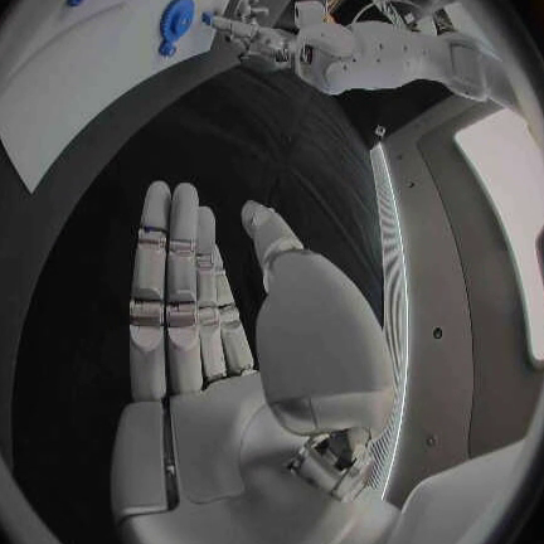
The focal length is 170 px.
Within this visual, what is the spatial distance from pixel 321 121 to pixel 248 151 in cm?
106.7

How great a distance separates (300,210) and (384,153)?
7.230 ft

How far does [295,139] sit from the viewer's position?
95.8 cm

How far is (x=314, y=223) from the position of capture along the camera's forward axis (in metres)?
0.85

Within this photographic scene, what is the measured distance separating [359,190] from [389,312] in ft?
2.82

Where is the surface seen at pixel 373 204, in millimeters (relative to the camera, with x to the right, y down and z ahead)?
(1015, -533, 1487)

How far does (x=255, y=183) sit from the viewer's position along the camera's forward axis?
0.68 meters

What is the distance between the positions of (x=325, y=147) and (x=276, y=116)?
1.544 feet

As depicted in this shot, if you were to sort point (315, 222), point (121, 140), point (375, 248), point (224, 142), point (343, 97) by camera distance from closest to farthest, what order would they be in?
point (121, 140) < point (224, 142) < point (315, 222) < point (375, 248) < point (343, 97)

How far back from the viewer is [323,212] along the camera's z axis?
922mm

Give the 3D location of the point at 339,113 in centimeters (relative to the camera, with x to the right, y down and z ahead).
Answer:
(89.6, -161.0, 174.2)

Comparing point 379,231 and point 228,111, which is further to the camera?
point 379,231

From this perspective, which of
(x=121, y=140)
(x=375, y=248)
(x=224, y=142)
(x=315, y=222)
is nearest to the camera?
(x=121, y=140)

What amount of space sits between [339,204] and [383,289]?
0.65 m

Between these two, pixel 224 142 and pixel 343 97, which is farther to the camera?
pixel 343 97

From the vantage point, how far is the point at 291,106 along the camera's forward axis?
107.2 cm

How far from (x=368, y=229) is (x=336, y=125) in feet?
3.36

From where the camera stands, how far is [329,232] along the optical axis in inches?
35.95

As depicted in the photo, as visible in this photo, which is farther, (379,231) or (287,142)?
(379,231)

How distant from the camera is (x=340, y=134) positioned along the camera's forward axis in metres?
1.49

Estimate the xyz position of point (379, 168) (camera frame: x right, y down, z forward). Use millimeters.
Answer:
(1456, -1102, 1874)

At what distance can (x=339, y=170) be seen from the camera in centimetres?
120.2

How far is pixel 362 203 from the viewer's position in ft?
4.29
